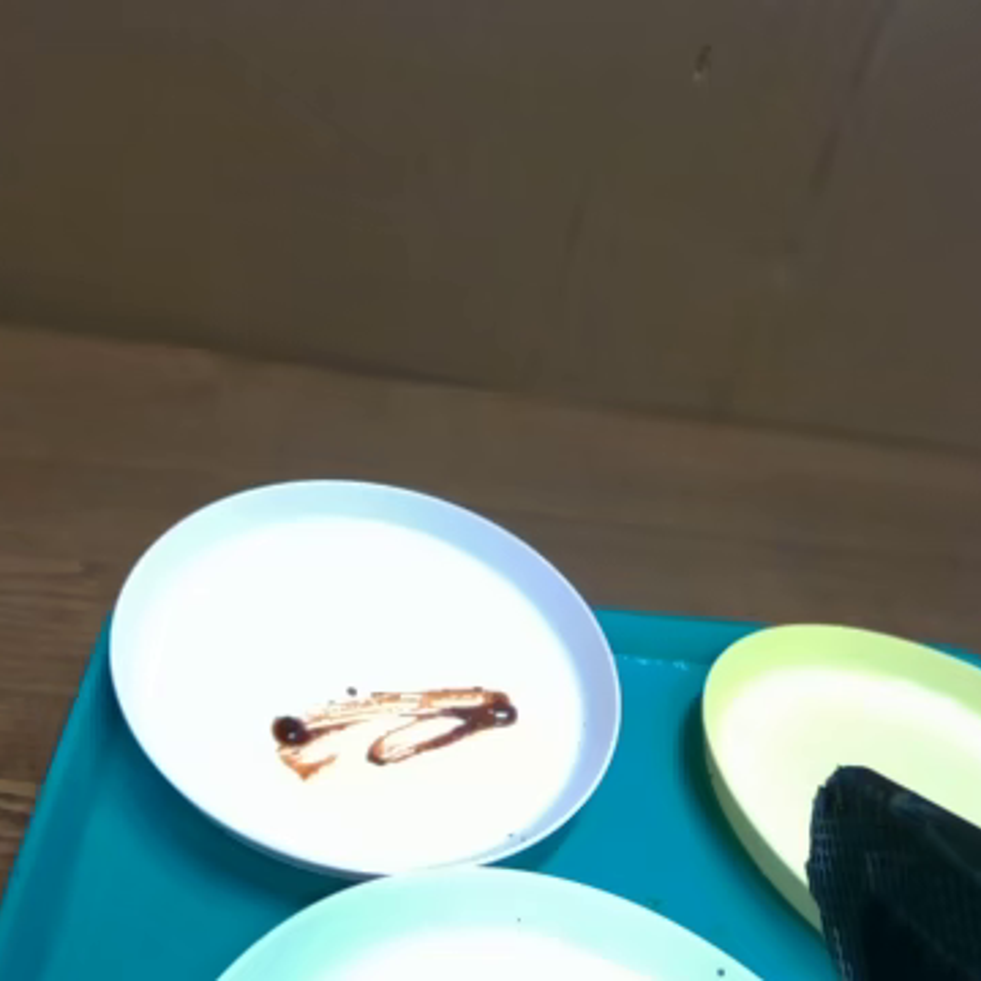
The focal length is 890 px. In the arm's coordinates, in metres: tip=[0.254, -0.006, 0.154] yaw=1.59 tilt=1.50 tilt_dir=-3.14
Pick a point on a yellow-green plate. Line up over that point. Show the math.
Yellow-green plate: at (829, 696)
Spot straight below the gripper: below the picture
Offset right in the picture ≈ 0.221 m
Offset up in the picture ≈ 0.221 m
Picture right, in the arm's axes = (cos(yaw), sin(yaw)) = (cos(1.59), sin(1.59)) = (-0.019, 1.000)
Picture up, in the arm's axes = (-sin(yaw), cos(yaw)) = (-1.000, -0.019)
Move = offset right · picture right + offset up · picture up = 0.221 · (-0.019, 1.000) + 0.221 · (-1.000, -0.019) = (-0.225, 0.217) m
Target = tip + move = (0.254, -0.006) + (-0.225, 0.217) = (0.029, 0.211) m
Length of the move = √((-0.225)² + 0.217²) = 0.313 m
Lined up to begin with (within 0.02 m)? 0.313 ≥ 0.02, so no
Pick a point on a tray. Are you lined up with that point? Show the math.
Tray: at (140, 900)
Spot straight below the gripper: below the picture
Offset right in the picture ≈ -0.043 m
Offset up in the picture ≈ 0.096 m
Picture right, in the arm's axes = (cos(yaw), sin(yaw)) = (cos(1.59), sin(1.59)) = (-0.019, 1.000)
Picture up, in the arm's axes = (-sin(yaw), cos(yaw)) = (-1.000, -0.019)
Move = offset right · picture right + offset up · picture up = -0.043 · (-0.019, 1.000) + 0.096 · (-1.000, -0.019) = (-0.095, -0.045) m
Target = tip + move = (0.254, -0.006) + (-0.095, -0.045) = (0.159, -0.051) m
Length of the move = √((-0.095)² + (-0.045)²) = 0.105 m
Lined up (within 0.02 m)? 0.105 ≥ 0.02, so no
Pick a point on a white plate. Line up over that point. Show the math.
White plate: at (325, 587)
Spot straight below the gripper: below the picture
Offset right in the picture ≈ 0.000 m
Offset up in the picture ≈ 0.235 m
Picture right, in the arm's axes = (cos(yaw), sin(yaw)) = (cos(1.59), sin(1.59)) = (-0.019, 1.000)
Picture up, in the arm's axes = (-sin(yaw), cos(yaw)) = (-1.000, -0.019)
Move = offset right · picture right + offset up · picture up = 0.000 · (-0.019, 1.000) + 0.235 · (-1.000, -0.019) = (-0.235, -0.004) m
Target = tip + move = (0.254, -0.006) + (-0.235, -0.004) = (0.019, -0.010) m
Length of the move = √((-0.235)² + (-0.004)²) = 0.235 m
Lined up to begin with (within 0.02 m)? 0.235 ≥ 0.02, so no
